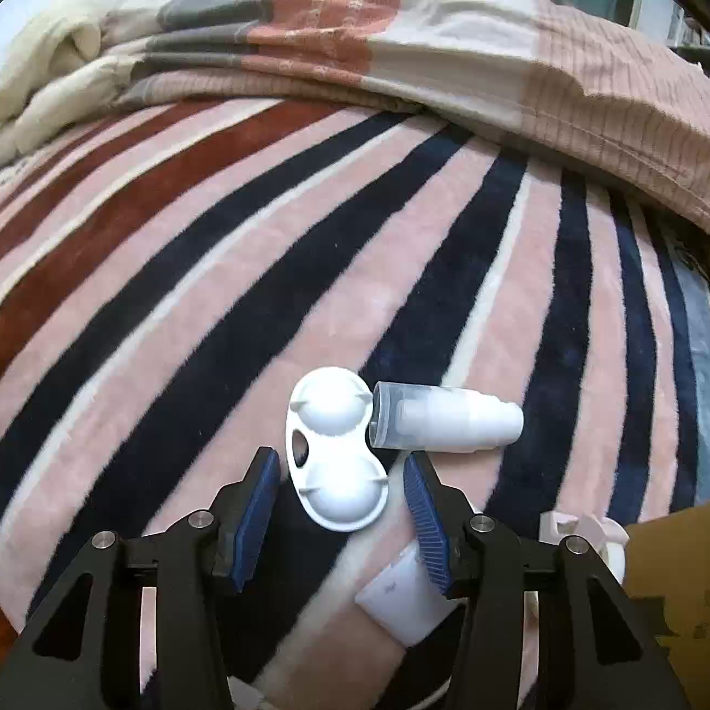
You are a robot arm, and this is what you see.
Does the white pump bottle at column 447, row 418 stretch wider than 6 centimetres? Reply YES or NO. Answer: NO
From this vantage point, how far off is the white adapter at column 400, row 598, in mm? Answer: about 91 millimetres
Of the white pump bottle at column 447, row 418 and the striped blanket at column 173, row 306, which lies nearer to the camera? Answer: the white pump bottle
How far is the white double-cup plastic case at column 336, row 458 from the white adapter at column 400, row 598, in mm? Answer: about 54 millimetres
